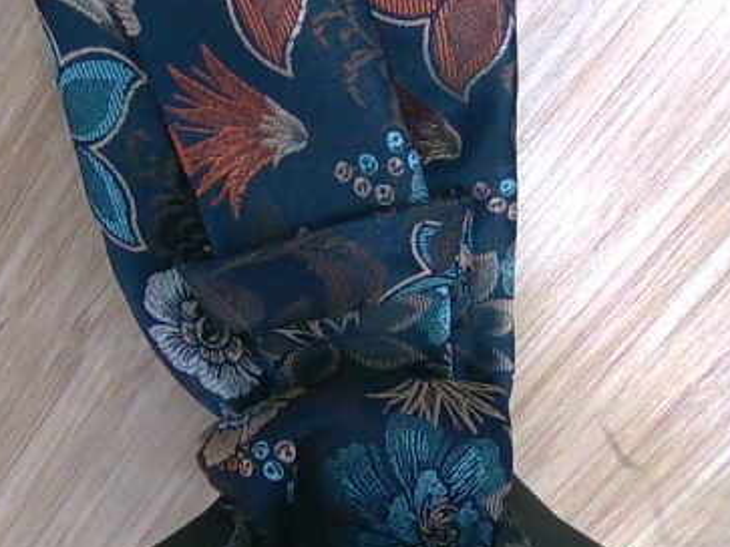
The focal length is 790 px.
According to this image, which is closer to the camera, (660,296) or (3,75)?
(3,75)

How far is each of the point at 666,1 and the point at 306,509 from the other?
0.10 m

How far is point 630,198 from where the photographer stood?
0.14m

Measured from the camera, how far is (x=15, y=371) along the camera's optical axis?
0.14 metres

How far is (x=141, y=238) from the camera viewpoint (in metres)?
0.12

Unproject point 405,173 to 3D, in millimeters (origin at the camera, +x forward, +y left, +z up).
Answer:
(117, -6, 14)

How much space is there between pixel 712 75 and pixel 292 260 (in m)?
0.07

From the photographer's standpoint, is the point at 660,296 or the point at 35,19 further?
the point at 660,296

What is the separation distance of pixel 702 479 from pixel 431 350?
0.247ft

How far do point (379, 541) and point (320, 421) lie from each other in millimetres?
19

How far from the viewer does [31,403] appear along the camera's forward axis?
14.0 centimetres

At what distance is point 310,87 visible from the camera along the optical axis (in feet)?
0.38

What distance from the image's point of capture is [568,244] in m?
0.14

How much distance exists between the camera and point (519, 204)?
13.5cm

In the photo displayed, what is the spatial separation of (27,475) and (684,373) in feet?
0.41

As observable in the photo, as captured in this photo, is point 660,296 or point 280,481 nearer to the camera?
point 280,481

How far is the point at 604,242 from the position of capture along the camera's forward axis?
0.454 ft

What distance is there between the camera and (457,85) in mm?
117

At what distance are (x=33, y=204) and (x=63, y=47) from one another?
2.7cm

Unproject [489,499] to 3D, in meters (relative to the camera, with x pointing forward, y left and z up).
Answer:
(0.103, -0.017, -0.030)

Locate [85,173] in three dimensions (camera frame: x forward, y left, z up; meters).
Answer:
(0.120, 0.041, 0.014)
